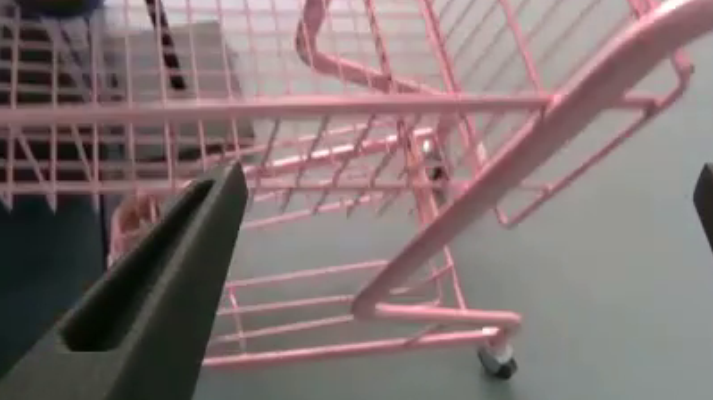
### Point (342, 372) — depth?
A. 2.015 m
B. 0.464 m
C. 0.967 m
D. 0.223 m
C

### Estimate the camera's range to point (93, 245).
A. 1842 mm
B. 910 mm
B

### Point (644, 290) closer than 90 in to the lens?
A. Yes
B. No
A

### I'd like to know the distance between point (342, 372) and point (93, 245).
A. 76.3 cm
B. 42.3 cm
B

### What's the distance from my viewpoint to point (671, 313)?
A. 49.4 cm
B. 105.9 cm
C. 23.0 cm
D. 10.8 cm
B

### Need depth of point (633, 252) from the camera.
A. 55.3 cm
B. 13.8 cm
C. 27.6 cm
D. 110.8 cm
D

